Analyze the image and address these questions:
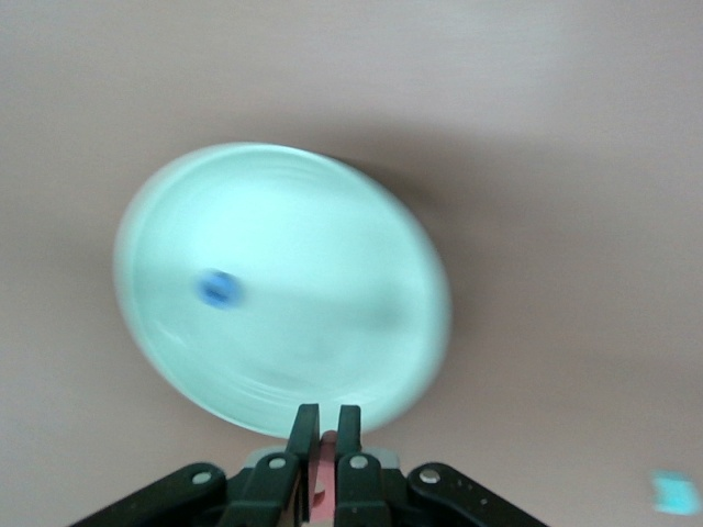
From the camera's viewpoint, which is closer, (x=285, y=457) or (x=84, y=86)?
(x=285, y=457)

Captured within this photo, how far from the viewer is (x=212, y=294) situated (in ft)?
0.935

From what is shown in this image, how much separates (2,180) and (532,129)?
1.103 ft

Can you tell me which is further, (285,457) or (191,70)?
(191,70)

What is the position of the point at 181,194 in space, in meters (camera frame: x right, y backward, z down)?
(-0.103, -0.252, -0.044)

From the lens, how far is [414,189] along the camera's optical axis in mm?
245

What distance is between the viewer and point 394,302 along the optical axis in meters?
0.265

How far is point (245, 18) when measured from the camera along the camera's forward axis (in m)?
0.223

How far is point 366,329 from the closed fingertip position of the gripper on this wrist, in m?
0.118

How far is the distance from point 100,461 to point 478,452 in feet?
1.093

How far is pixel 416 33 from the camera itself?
214 millimetres

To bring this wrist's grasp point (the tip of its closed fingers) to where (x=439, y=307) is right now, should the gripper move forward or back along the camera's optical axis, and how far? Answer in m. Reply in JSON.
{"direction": "forward", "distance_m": 0.107}

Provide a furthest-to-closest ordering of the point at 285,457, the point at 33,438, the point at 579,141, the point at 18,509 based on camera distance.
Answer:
the point at 18,509
the point at 33,438
the point at 579,141
the point at 285,457

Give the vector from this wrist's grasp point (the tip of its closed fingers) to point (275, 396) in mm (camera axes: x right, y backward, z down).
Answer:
(-47, -143, 31)

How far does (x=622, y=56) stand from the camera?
0.205 meters

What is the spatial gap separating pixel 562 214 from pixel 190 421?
1.031 ft

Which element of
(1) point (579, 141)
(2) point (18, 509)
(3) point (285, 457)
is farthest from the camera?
(2) point (18, 509)

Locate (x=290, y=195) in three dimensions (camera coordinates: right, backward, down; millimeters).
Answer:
(-38, -251, -43)

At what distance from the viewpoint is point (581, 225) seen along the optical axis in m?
0.239

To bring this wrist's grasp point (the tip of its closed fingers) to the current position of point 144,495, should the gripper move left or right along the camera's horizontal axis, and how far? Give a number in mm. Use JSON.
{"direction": "left", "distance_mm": 41}

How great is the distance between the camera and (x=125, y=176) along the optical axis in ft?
0.883

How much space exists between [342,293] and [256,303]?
6.0 centimetres

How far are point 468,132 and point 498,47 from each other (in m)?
0.042

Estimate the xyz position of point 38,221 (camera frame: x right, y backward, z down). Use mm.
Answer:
(-219, -292, -33)

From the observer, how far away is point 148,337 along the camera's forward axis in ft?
0.937

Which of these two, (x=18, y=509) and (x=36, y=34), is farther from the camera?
(x=18, y=509)

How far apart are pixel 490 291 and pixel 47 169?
0.295m
